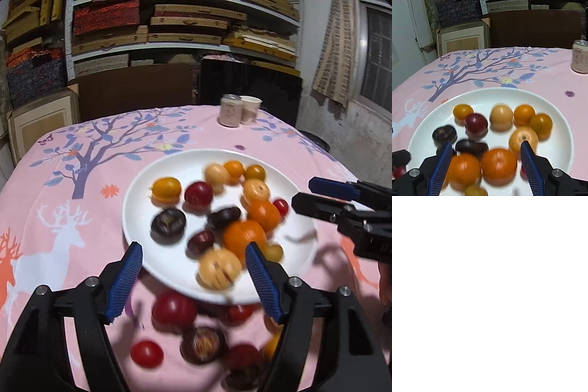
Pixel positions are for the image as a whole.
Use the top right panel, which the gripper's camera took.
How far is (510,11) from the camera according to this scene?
45.90 inches

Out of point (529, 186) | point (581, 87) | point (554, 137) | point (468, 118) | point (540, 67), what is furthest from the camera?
point (540, 67)

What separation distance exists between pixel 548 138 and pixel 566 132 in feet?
0.10

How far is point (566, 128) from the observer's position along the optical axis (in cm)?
19.7

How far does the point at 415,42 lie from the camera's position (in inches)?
53.90

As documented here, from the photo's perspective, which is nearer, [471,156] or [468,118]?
[471,156]

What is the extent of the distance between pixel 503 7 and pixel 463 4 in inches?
17.93

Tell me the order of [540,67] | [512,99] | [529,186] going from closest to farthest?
[529,186] < [512,99] < [540,67]

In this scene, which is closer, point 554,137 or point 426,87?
point 554,137

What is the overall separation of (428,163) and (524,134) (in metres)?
0.14

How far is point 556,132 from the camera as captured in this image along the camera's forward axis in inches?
8.34

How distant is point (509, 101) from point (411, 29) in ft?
4.89

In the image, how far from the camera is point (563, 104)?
11.39 inches

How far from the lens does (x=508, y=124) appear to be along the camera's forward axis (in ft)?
0.78

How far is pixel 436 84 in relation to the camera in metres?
0.46

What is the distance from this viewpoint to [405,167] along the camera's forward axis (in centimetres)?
17.9

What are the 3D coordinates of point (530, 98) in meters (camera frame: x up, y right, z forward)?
(0.000, 0.077, 0.275)

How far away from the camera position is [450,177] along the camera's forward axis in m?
0.16

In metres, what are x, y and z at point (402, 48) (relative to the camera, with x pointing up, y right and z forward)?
(0.506, -0.865, 1.246)

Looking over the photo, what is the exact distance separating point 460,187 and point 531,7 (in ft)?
4.57

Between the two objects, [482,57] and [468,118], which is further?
[482,57]

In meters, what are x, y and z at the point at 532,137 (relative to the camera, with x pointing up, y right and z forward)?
(-0.052, 0.058, 0.193)

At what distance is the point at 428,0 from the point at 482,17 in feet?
2.35
